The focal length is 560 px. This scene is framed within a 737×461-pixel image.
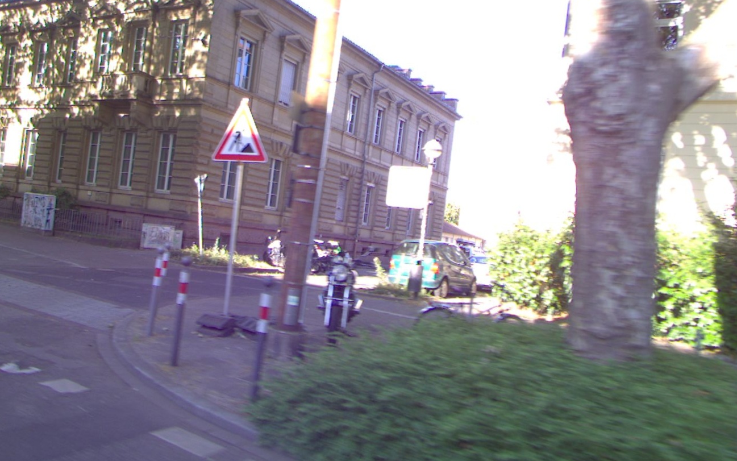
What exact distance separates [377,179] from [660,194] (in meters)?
27.1

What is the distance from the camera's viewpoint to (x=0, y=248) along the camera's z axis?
1405 centimetres

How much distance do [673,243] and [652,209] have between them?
917cm

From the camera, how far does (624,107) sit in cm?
437

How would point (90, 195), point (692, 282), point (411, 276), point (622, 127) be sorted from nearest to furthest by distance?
point (622, 127) < point (692, 282) < point (411, 276) < point (90, 195)

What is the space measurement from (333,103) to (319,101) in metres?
0.18

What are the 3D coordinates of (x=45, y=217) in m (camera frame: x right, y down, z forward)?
(-11.02, -0.41, 18.33)

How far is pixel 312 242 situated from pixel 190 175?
598 inches

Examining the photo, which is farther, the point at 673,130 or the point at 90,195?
the point at 90,195

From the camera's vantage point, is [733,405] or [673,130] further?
[733,405]

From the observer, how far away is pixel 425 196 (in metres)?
13.4

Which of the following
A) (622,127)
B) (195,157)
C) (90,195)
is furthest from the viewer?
(90,195)

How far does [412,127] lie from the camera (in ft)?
114

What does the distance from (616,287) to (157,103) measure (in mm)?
19836

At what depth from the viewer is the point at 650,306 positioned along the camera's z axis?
4626 millimetres

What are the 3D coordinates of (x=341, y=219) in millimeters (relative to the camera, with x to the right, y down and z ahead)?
(-1494, -578, 29347)

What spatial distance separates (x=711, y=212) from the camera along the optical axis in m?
11.1

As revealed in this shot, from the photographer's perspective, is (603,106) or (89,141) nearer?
(603,106)

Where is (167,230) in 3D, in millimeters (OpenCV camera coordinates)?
(-6951, -1, 18902)

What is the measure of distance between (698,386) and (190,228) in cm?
1841

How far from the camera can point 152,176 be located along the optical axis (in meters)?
21.3

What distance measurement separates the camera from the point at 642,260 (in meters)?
4.58

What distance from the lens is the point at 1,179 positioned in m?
26.2
